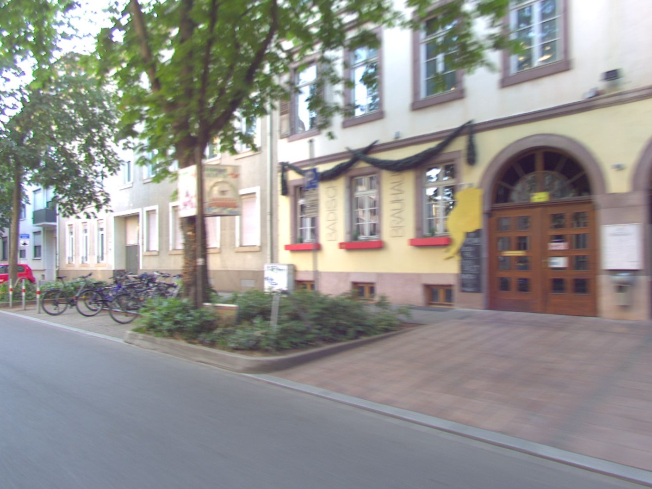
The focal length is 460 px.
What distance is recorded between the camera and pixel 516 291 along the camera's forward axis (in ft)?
34.4

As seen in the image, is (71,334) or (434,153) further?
(434,153)

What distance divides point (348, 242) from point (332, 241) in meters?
0.60

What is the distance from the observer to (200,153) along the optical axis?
815cm

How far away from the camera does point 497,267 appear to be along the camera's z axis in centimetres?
1083

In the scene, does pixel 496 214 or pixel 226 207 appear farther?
pixel 496 214

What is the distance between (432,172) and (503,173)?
219 cm

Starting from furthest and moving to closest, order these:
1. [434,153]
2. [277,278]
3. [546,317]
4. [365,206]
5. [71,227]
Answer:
1. [71,227]
2. [277,278]
3. [365,206]
4. [434,153]
5. [546,317]

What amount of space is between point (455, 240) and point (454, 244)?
0.10 m

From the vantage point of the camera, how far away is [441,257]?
37.8 feet

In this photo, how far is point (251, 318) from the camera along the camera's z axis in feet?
26.1

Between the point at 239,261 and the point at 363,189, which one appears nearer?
the point at 363,189

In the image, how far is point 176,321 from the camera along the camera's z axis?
7725 mm

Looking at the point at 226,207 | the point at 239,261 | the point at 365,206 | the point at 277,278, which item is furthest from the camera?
the point at 239,261

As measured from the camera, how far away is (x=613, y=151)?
354 inches

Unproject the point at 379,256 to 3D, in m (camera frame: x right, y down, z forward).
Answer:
(1.51, 0.32, 12.84)

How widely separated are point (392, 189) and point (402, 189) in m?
0.35

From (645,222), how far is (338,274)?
791cm

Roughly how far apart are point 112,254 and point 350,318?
2106 cm

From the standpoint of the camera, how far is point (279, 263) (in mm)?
15756

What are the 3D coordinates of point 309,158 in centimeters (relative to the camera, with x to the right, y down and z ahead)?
(-52, -267, 1493)

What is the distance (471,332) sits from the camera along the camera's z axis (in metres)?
8.09

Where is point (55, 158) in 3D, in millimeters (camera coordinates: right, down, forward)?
(-9174, -2816, 16046)
